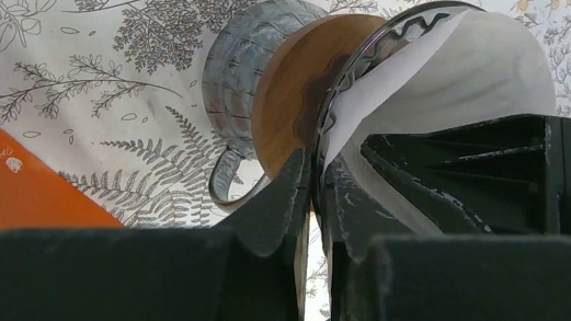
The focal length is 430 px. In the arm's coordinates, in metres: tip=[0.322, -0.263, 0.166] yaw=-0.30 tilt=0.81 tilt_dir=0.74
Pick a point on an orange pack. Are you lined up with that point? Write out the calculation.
Orange pack: pixel (16, 192)
Spot straight below the gripper: (265, 127)
Gap right in the image ≈ -0.105 m
Gap up in the image ≈ -0.038 m
Image right, in the arm's axes = (cos(yaw), sin(yaw)) = (cos(-0.30), sin(-0.30)) = (0.955, -0.296)
Image up, in the arm's axes = (-sin(yaw), cos(yaw)) = (0.296, 0.955)
Move = gap right · image right + gap up · image up = -0.105 · (0.955, -0.296) + (-0.038) · (0.296, 0.955) = (-0.112, -0.005) m
Goal = tip + move = (0.322, -0.263) + (-0.112, -0.005) = (0.210, -0.268) m
Distance to move = √((-0.112)² + (-0.005)²) = 0.112 m
Lined up (within 0.02 m)? 0.112 ≥ 0.02, so no
